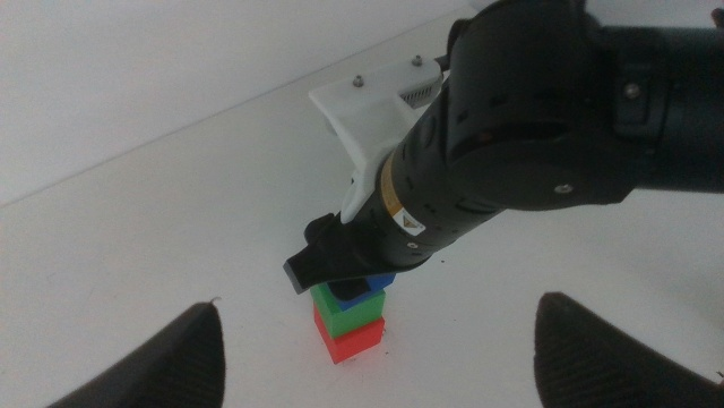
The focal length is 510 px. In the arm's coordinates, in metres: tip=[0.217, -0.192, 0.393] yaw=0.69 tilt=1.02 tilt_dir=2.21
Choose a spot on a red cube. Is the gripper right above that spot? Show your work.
Red cube: pixel (351, 337)
Where the gripper would land: below the image
Error right in the image ≈ 0.003 m
Error up in the image ≈ 0.131 m
Image right, in the arm's axes = (cos(yaw), sin(yaw)) = (cos(0.69), sin(0.69)) = (0.771, 0.637)
Image up, in the arm's axes = (-sin(yaw), cos(yaw)) = (-0.637, 0.771)
Move = error right * image right + error up * image up = 0.003 * (0.771, 0.637) + 0.131 * (-0.637, 0.771) = (-0.081, 0.103) m
Goal = tip + move = (0.217, -0.192) + (-0.081, 0.103) = (0.136, -0.089) m
Distance to move = sqrt((-0.081)^2 + 0.103^2) = 0.131 m
Lined up (within 0.02 m)? 0.131 >= 0.02, so no
